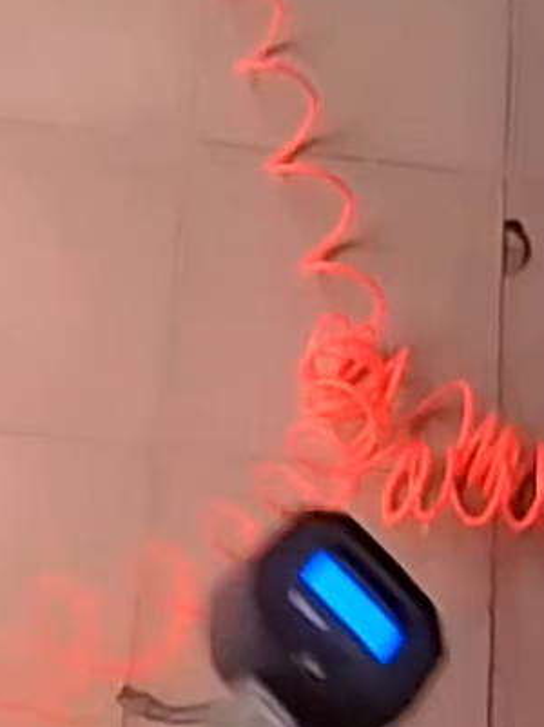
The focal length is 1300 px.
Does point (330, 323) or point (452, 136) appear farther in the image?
point (452, 136)

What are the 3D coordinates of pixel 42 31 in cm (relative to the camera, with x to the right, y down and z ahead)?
(-28.1, -40.6, 162.7)

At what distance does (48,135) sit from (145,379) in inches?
12.98

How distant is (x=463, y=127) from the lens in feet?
5.50

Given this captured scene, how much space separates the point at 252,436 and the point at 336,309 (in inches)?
6.92

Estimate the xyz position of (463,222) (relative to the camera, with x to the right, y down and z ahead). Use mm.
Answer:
(237, -175, 1628)

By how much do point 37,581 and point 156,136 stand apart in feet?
1.80

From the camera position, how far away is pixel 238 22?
1634 mm

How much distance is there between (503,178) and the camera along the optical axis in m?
1.63

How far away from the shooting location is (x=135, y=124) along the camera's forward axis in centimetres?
159.7

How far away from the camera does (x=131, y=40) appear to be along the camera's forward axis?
5.333ft

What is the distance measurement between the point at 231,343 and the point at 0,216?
0.31 m

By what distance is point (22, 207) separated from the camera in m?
1.55

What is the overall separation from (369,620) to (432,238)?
113.9 cm

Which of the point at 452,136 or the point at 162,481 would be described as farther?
the point at 452,136

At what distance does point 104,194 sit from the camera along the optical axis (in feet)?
5.12

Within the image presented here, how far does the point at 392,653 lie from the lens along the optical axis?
53.8 centimetres

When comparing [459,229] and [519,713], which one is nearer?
[519,713]

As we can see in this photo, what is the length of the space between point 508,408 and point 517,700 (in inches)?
12.92

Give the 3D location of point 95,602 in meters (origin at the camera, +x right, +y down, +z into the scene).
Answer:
(-0.199, 0.269, 1.454)

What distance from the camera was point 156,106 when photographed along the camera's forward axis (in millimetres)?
1606
